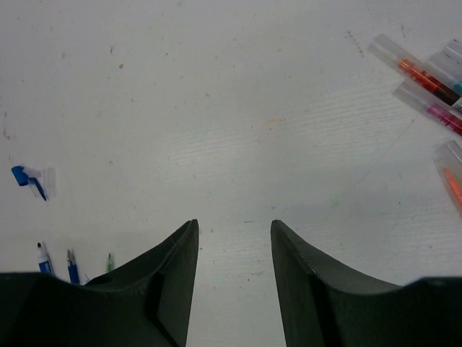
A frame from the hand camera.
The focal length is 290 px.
How long is a straight line from the fingertips to the blue pen seen at <73, 271>? Round it. 0.38 meters
Is the green pen seen at <110, 263> left or right of the robot hand? Left
How far must the jaws travel forward to reach the level of the green pen seen at <110, 263>? Round it. 0.08 meters
